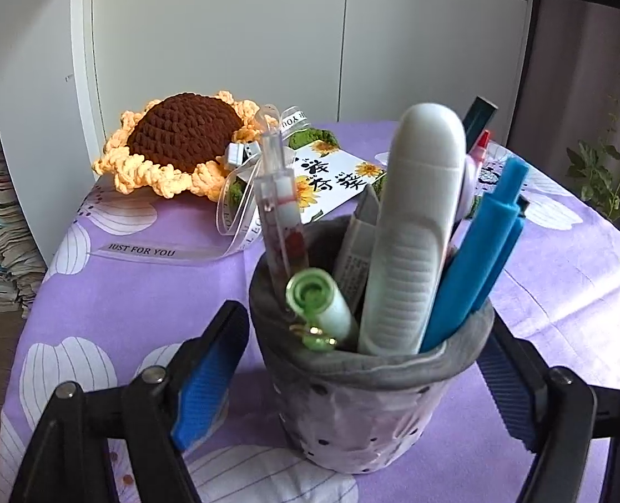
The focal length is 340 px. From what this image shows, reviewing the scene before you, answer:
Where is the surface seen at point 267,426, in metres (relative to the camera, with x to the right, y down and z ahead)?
(-0.024, 0.087, 0.153)

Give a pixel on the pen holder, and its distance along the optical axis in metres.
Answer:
[369, 387], 0.075 metres

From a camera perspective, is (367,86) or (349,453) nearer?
(349,453)

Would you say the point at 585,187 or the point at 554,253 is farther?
the point at 585,187

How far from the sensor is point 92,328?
0.193 metres

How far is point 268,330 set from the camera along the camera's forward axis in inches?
3.47

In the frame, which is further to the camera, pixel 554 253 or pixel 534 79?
pixel 534 79

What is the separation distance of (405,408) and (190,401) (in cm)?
5.7

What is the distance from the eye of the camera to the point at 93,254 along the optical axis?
0.253 meters

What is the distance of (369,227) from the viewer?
95 mm

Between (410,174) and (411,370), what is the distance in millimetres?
44

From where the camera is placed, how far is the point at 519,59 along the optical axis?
2.239 feet

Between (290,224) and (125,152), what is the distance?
0.972ft

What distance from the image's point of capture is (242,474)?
0.132m

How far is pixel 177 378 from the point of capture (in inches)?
3.15

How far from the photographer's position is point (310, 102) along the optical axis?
66.7 cm

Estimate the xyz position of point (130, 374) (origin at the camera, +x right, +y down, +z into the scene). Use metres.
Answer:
(-0.106, 0.073, 0.171)

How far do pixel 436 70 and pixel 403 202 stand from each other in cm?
78.1
